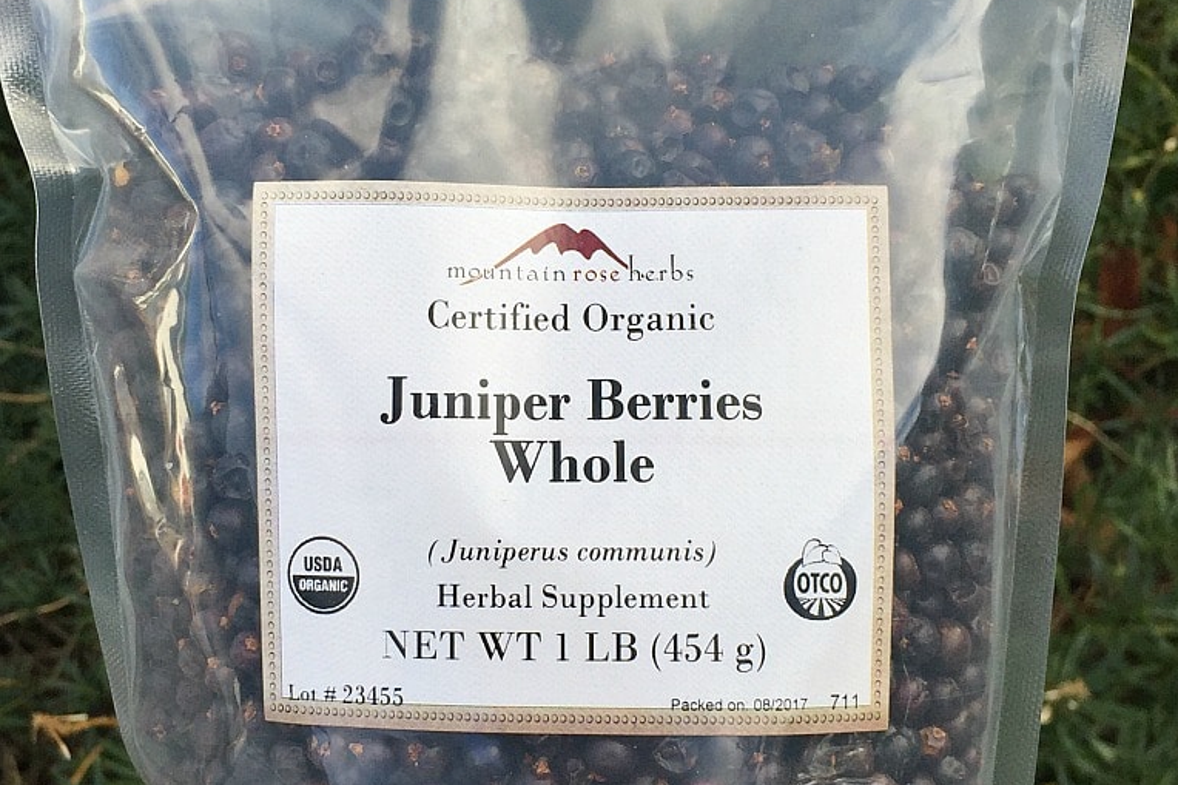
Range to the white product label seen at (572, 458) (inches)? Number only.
13.5
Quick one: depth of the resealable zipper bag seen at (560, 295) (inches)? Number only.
13.5
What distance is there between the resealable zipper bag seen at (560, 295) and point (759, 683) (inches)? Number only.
2.7
